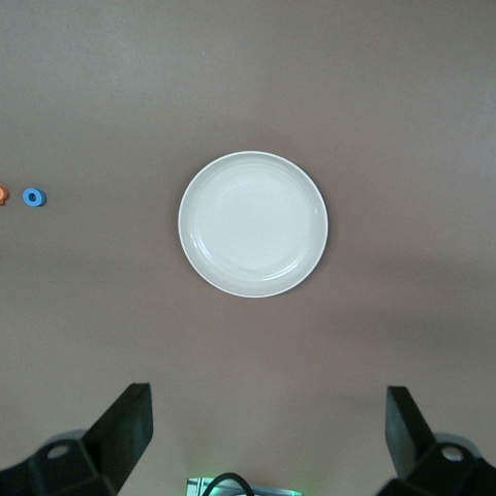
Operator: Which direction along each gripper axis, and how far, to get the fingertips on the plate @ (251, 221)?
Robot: It's 2.0 in to the left, 2.1 in up and 15.6 in forward.
